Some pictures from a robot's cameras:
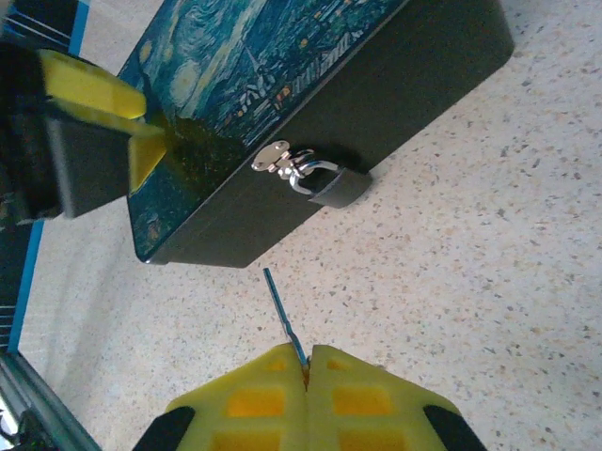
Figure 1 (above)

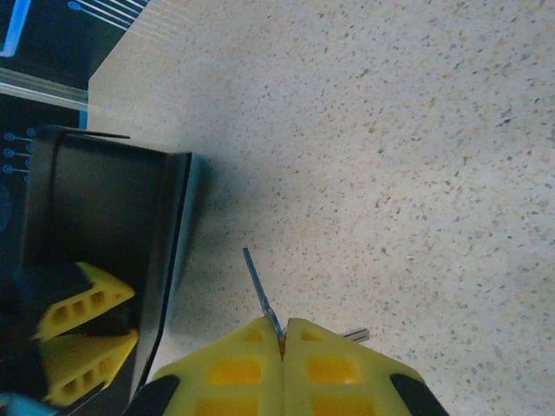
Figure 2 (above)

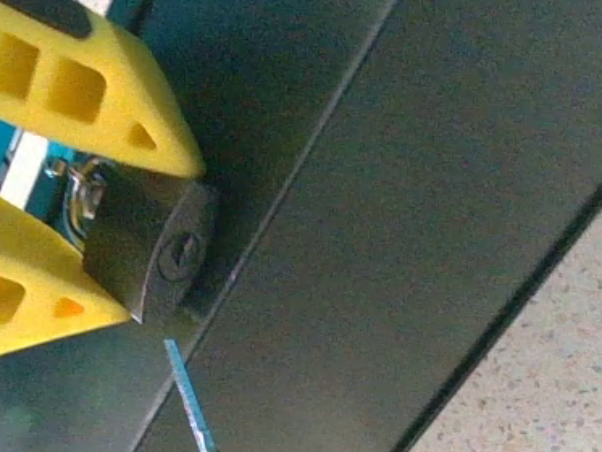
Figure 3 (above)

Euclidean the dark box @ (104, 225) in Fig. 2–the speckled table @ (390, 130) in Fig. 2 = 20.5 centimetres
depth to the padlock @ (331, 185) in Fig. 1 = 20.5 centimetres
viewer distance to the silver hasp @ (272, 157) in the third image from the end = 18.5 centimetres
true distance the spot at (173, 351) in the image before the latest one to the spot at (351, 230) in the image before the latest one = 30.5 centimetres
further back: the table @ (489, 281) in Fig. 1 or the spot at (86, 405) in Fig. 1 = the spot at (86, 405) in Fig. 1
